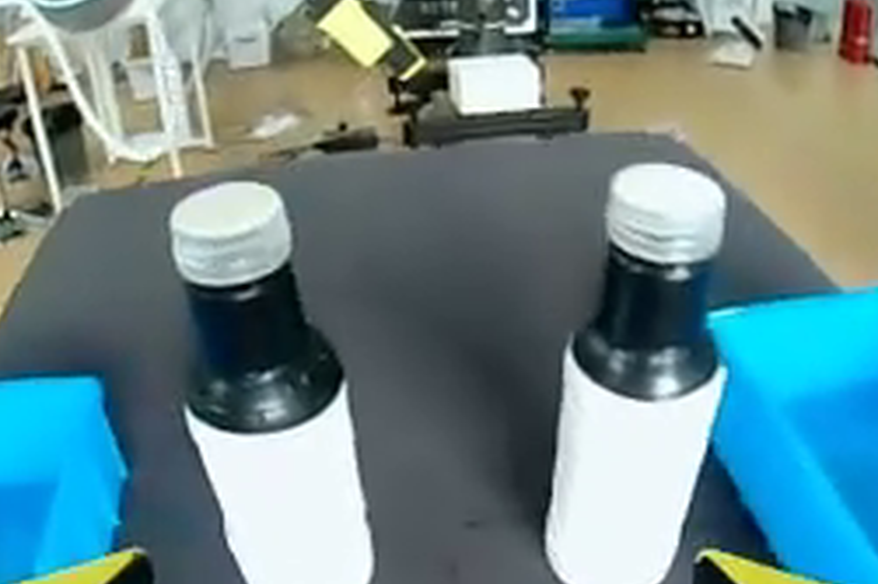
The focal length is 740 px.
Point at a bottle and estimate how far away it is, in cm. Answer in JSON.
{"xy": [641, 389], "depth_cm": 26.0}
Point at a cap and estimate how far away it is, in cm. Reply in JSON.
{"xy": [662, 208], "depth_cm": 23.6}
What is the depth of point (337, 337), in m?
0.510
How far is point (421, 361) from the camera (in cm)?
48.6
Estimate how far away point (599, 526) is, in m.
0.305
